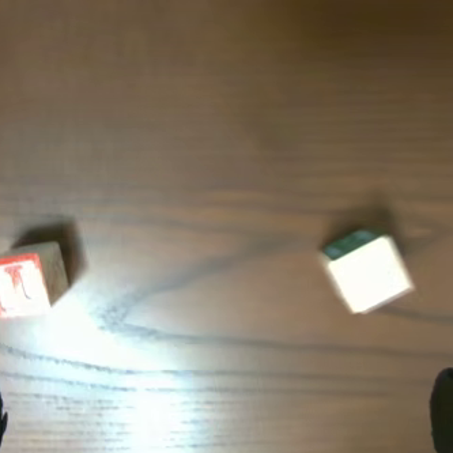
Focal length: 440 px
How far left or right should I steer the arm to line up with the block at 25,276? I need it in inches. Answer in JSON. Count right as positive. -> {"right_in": -3.7}
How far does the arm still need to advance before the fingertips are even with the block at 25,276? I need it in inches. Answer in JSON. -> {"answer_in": 4.8}
